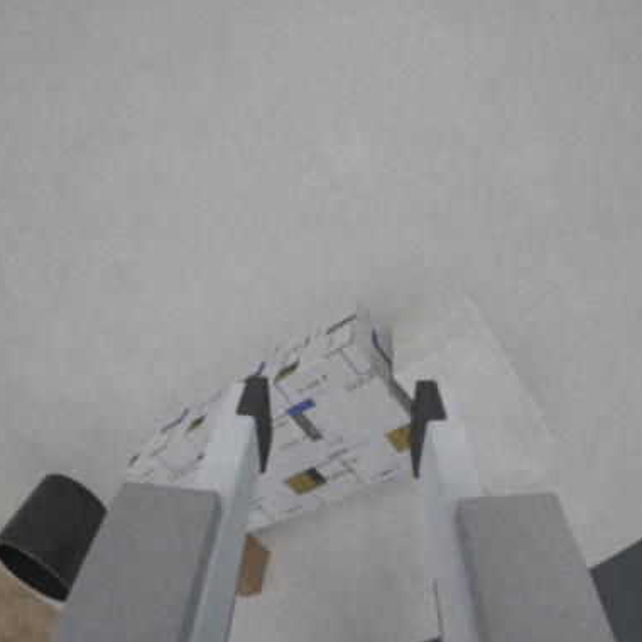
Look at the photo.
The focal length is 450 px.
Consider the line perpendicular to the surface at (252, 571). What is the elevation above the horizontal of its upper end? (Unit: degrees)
0 deg

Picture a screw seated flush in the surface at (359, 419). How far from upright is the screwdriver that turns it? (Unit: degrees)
0 deg

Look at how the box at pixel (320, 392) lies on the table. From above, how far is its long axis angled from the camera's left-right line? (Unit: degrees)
36 deg

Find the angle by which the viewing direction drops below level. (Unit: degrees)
64 deg

